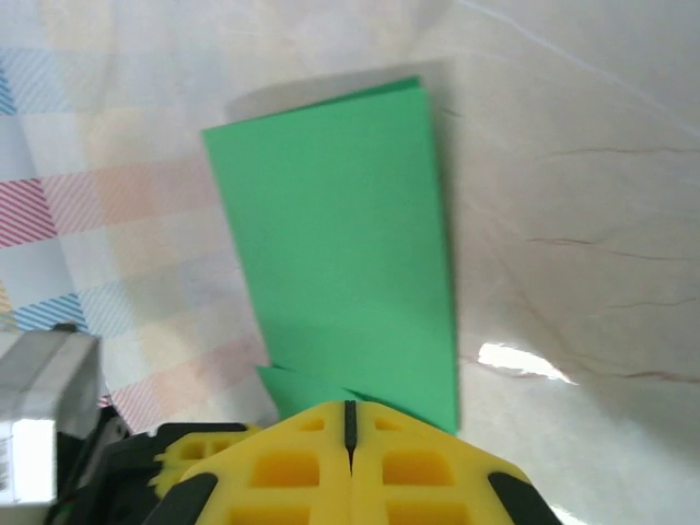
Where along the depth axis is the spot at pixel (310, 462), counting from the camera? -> 7.1 centimeters
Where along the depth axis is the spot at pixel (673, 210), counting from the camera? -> 6.9 centimeters
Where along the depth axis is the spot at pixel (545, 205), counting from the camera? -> 8.4 centimeters
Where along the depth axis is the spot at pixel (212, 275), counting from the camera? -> 21.8 centimeters
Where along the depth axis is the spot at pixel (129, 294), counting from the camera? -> 36.8 centimeters
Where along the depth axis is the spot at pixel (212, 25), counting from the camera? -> 15.4 centimeters
